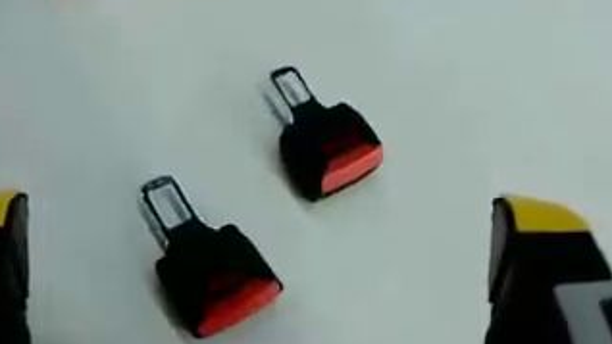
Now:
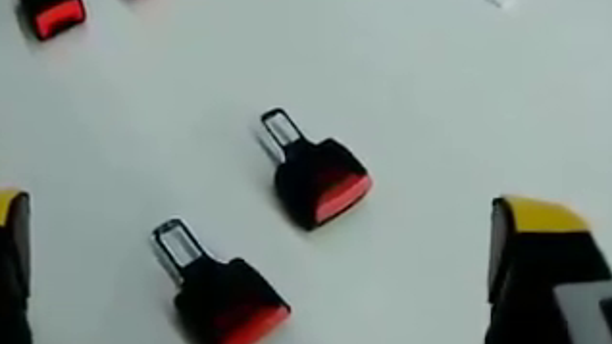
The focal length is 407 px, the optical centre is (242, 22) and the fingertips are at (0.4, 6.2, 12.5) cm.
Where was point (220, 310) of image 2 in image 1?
[205, 281]
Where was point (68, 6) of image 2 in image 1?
out of view
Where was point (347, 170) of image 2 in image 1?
[358, 138]
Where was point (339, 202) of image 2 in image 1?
[347, 173]
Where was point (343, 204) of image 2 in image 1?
[352, 176]
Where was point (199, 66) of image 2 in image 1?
[210, 18]
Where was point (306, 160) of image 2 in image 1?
[316, 124]
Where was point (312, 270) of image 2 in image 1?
[313, 244]
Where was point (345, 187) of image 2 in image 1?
[354, 157]
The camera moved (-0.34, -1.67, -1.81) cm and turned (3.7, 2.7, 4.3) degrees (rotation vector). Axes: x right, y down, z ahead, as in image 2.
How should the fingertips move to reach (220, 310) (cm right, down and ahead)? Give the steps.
In image 1: (205, 281)
Lens distortion: too large to triangulate
Estimated depth ~ 16.9 cm
Right of the camera ~ -1.1 cm
Down from the camera ~ 14.7 cm
Offset = (right, down, depth) - fingertips = (-1.1, 14.7, 16.9) - (0.4, 6.2, 12.5) = (-1.5, 8.5, 4.4) cm
Between the fingers? no
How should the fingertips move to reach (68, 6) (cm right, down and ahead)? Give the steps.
In image 1: out of view, so can't triangulate
Estimated depth ~ 32.3 cm
Right of the camera ~ -14.8 cm
Down from the camera ~ -1.3 cm
Offset = (right, down, depth) - fingertips = (-14.8, -1.3, 32.3) - (0.4, 6.2, 12.5) = (-15.2, -7.5, 19.8) cm
Between the fingers? no
